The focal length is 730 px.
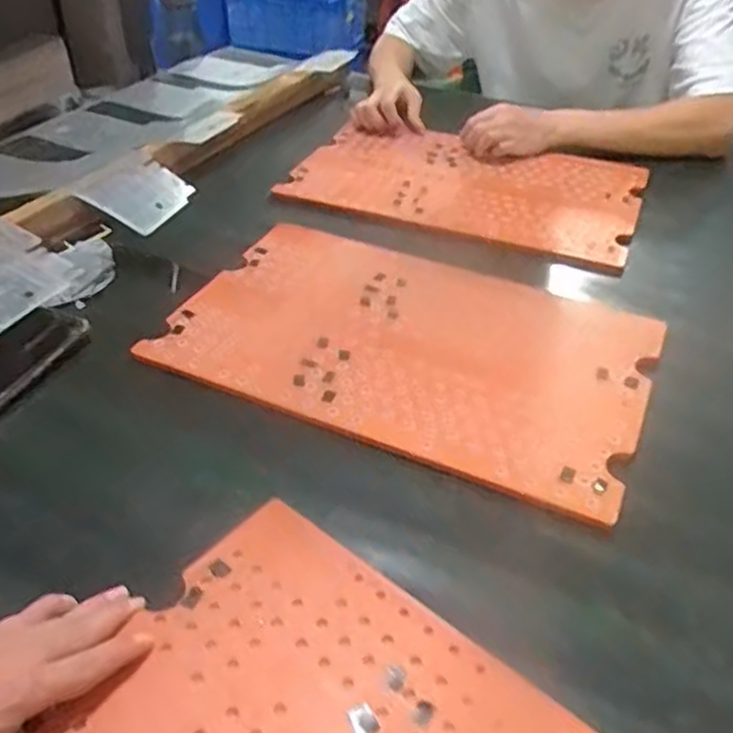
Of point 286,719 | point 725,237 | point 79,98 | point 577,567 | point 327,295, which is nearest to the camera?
point 286,719

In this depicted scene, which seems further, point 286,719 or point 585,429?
point 585,429

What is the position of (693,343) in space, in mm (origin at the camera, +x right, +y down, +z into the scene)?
(308, -21, 698)

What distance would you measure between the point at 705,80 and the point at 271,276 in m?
0.713

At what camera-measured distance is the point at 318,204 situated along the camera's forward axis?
90.6 cm

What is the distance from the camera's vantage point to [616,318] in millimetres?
728

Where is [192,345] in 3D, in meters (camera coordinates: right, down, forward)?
(-0.161, -0.019, 0.669)

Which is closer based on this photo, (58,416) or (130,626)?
(130,626)

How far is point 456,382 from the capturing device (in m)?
0.637

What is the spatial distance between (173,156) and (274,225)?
24.1cm

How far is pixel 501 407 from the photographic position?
2.012ft

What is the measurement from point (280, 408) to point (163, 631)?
20.6cm

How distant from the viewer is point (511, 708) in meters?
0.418

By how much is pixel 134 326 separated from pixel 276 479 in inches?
9.62

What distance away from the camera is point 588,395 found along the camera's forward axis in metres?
0.632

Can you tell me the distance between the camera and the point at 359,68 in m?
1.305

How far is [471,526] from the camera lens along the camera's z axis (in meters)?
0.519

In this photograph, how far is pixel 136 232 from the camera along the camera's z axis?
0.874 meters

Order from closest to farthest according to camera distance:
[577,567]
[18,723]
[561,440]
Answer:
[18,723] → [577,567] → [561,440]

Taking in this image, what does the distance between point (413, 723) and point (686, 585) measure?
0.205m

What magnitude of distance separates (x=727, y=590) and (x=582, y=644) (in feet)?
0.357

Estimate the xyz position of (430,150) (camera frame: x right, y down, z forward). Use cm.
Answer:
(9.2, -31.4, 106.6)

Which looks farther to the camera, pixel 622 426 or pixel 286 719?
pixel 622 426
